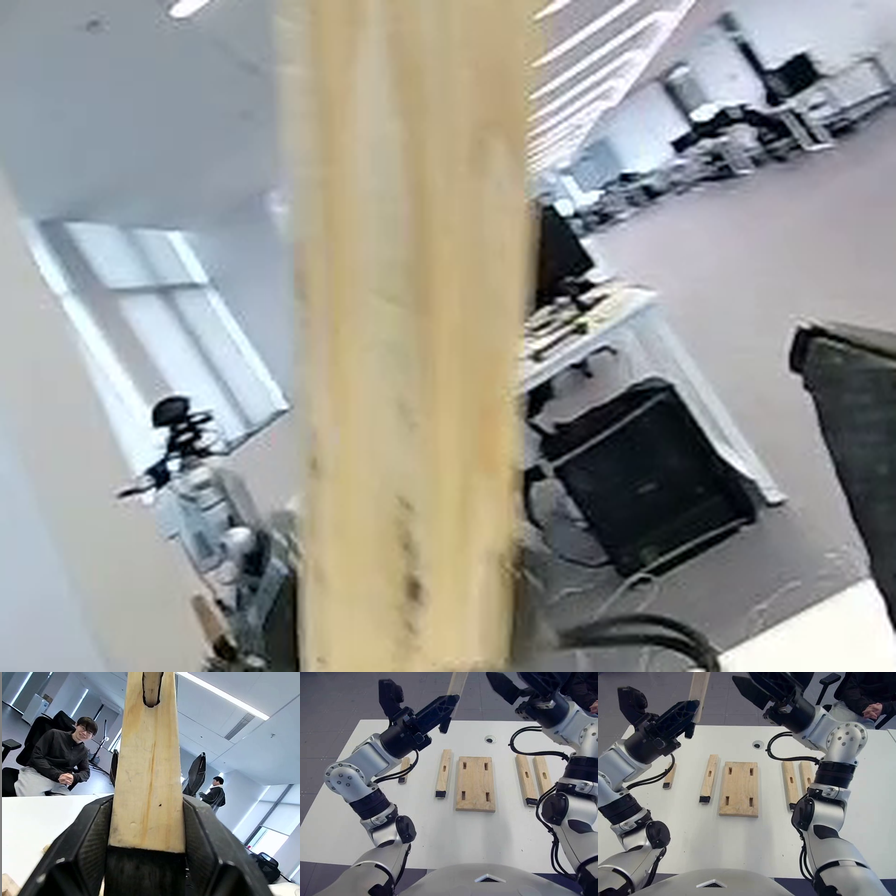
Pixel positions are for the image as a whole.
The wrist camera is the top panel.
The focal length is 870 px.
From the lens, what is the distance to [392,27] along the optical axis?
13.4 centimetres

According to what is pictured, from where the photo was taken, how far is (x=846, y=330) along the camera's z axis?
9.2 centimetres

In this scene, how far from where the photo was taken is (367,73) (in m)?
0.136

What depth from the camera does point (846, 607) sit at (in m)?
0.656

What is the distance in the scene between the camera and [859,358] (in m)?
0.087

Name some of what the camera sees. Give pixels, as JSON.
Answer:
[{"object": "leg", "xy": [410, 128]}]
